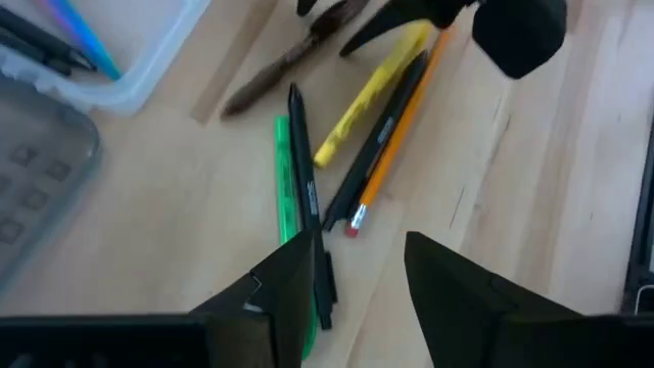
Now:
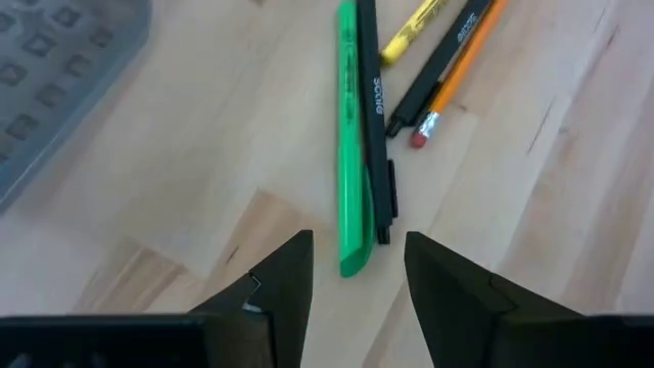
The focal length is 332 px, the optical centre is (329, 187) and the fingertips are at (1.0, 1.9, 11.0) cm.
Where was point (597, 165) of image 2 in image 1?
[508, 232]
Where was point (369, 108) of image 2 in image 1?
[306, 208]
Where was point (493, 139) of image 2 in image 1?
[417, 220]
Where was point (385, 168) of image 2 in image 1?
[323, 259]
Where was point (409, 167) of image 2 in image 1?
[345, 254]
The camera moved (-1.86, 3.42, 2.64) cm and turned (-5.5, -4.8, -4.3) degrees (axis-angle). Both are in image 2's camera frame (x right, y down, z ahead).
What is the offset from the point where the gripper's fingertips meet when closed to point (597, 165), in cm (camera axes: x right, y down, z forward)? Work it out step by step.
Same point in image 1: (508, 232)
Lens distortion: small
With the camera's turn undone = (508, 232) rotated by (5.5, 4.8, 4.3) degrees = (541, 216)
Parallax in x = 541 - 597 = -56 px
Pixels from centre = 541 - 329 = 212 px
Depth = (focal length * move right - pixels from centre * move ahead) / parallax = (332 * (-1.86) - 212 * 2.64) / (-56) = (-617.52 - 559.68) / (-56) = -1177.2 / (-56) = 21.0 cm
Right of the camera ≈ 17.1 cm
Down from the camera ≈ -1.5 cm
Offset = (right, down, depth) - fingertips = (17.1, -1.5, 21.0) - (1.0, 1.9, 11.0) = (16.1, -3.4, 10.0) cm
Between the fingers? no
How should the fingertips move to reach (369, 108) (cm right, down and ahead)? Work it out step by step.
Same point in image 1: (306, 208)
Lens distortion: small
With the camera's turn undone = (306, 208) rotated by (5.5, 4.8, 4.3) degrees = (334, 175)
Parallax in y = 175 - 108 = 67 px
Pixels from centre = 175 - 187 = -12 px
Depth = (focal length * move down - pixels from centre * move ahead) / parallax = (332 * 3.42 - (-12) * 2.64) / 67 = (1135.44 - (-31.68)) / 67 = 1167.12 / 67 = 17.4 cm
Right of the camera = (x - centre x) * depth / focal length = (369 - 329) * 17.4 / 332 = 2.1 cm
Down from the camera = (y - centre y) * depth / focal length = (108 - 187) * 17.4 / 332 = -4.1 cm
Offset = (right, down, depth) - fingertips = (2.1, -4.1, 17.4) - (1.0, 1.9, 11.0) = (1.1, -6.0, 6.4) cm
Between the fingers? no
